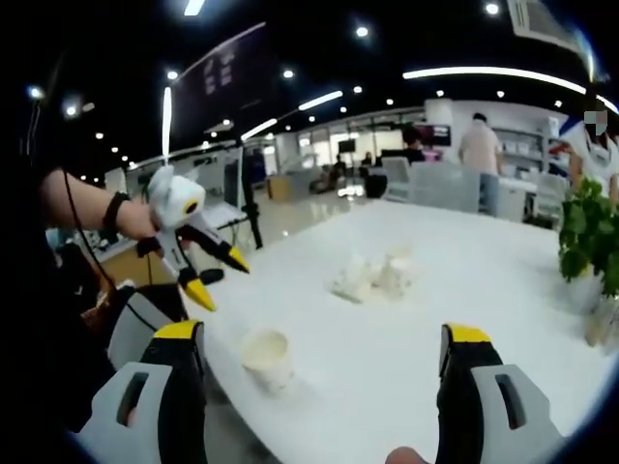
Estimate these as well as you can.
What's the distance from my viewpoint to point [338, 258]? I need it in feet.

2.1 ft.

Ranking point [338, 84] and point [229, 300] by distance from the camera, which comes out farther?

Point [338, 84].

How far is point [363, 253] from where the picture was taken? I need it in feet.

2.1 ft.

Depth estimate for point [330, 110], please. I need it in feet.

16.8 ft.

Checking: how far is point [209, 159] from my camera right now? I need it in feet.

17.3 ft.

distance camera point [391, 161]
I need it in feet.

7.2 ft.

